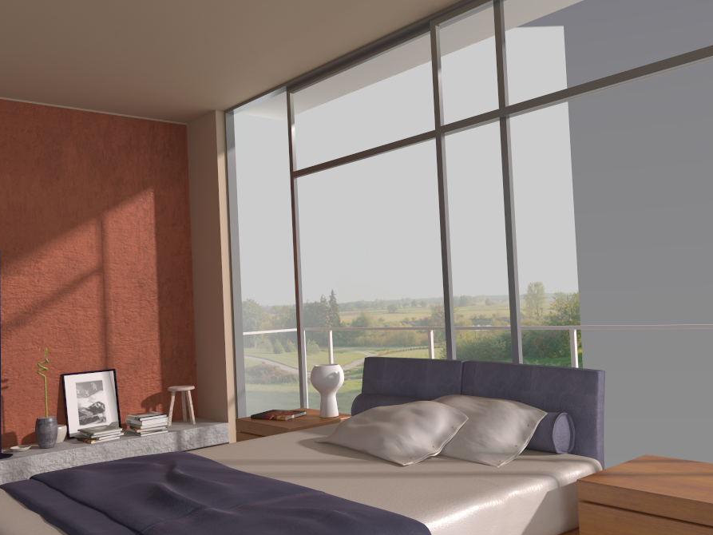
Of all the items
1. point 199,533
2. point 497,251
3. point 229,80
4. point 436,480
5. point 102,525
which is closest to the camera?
point 199,533

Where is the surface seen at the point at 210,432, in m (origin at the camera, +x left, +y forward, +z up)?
(1.31, 6.36, -1.48)

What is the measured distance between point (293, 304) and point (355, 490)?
20777mm

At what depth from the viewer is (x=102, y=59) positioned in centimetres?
522

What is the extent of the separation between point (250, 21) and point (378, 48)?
960mm

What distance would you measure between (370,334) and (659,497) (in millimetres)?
20953

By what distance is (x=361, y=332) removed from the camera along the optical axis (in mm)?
23416

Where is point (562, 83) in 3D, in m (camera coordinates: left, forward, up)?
(-6.97, 23.88, 6.22)

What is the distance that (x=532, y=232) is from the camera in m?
23.6

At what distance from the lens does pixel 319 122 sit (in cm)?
2376

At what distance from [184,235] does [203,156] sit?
2.63 feet

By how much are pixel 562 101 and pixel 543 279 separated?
2031 centimetres

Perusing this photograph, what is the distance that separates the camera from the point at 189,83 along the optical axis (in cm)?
584

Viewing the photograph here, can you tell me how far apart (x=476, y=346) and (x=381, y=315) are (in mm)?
3329

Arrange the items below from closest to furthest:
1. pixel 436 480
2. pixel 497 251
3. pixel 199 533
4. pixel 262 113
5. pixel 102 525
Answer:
pixel 199 533 → pixel 102 525 → pixel 436 480 → pixel 262 113 → pixel 497 251

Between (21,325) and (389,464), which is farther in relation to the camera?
(21,325)

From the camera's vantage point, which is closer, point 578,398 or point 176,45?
point 578,398

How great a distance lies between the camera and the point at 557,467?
2.96m

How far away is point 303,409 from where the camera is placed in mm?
5076

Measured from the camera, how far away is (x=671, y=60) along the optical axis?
3409 millimetres

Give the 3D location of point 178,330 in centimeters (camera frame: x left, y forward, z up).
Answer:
(171, 686, -61)

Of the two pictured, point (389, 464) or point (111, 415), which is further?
point (111, 415)

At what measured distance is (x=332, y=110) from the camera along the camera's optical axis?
23.8 meters
